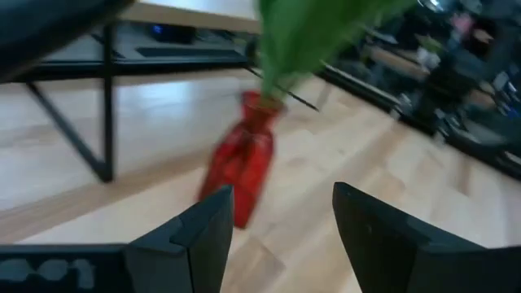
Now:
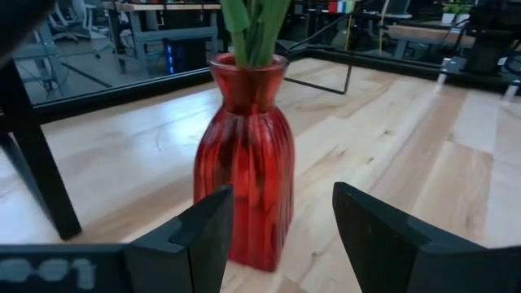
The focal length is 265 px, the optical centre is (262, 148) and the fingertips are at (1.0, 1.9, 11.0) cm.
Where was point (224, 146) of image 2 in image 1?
[233, 149]
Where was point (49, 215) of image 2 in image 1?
[88, 162]
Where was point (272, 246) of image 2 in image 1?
[247, 212]
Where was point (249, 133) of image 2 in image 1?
[251, 144]
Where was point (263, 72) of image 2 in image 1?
[275, 110]
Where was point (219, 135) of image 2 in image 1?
[232, 142]
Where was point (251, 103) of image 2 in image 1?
[258, 126]
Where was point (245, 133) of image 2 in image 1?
[248, 143]
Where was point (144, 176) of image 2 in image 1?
[162, 145]
